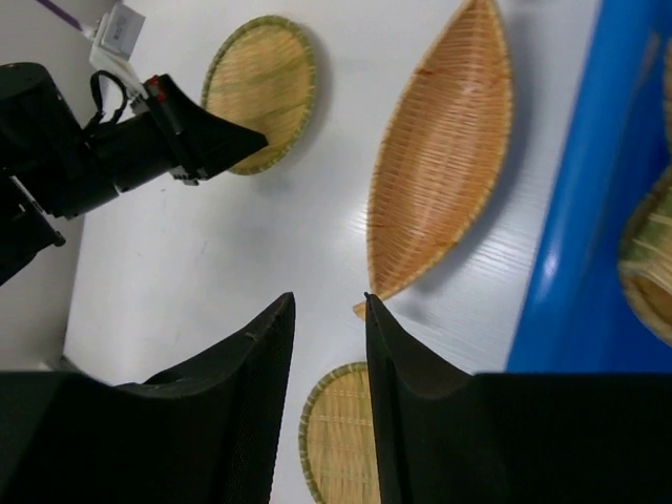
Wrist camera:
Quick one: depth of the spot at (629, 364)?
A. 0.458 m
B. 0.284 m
B
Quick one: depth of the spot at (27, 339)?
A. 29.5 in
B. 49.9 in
A
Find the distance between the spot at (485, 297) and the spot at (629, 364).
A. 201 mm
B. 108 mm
B
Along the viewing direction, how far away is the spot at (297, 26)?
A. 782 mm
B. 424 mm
B
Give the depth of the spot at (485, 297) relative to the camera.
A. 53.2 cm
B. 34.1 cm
B
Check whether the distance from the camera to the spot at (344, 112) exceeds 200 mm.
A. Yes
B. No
A
